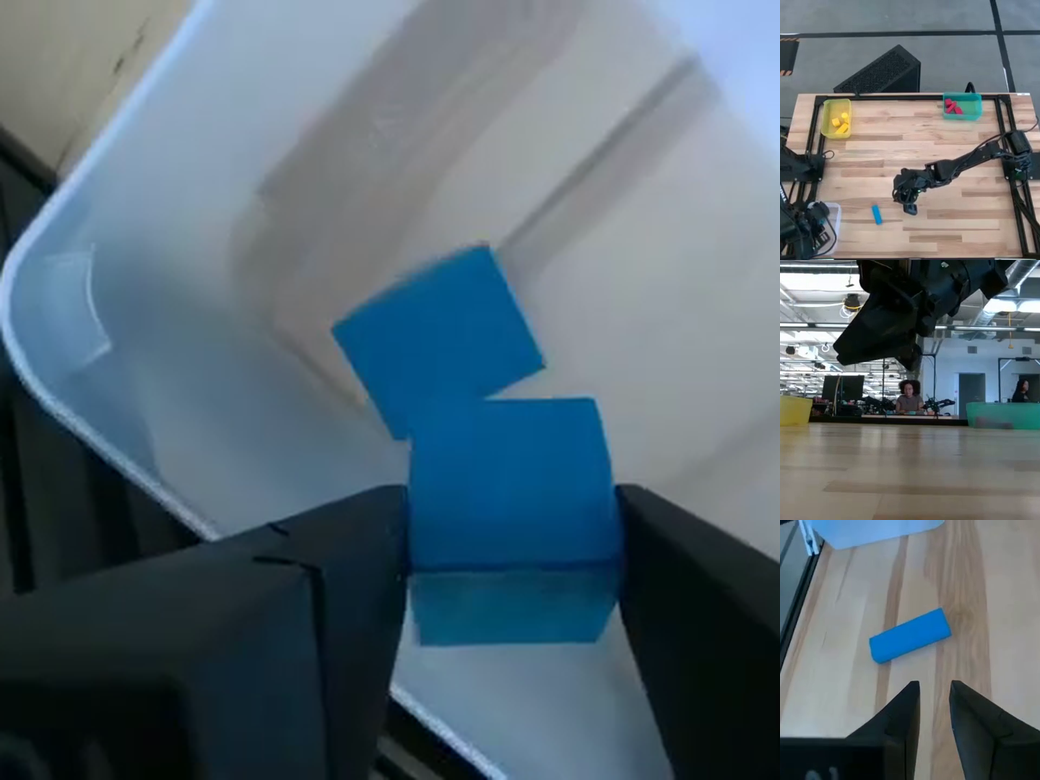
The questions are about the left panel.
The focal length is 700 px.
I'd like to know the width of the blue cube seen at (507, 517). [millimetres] approx. 29 mm
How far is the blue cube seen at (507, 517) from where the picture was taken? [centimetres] approx. 9.8 cm
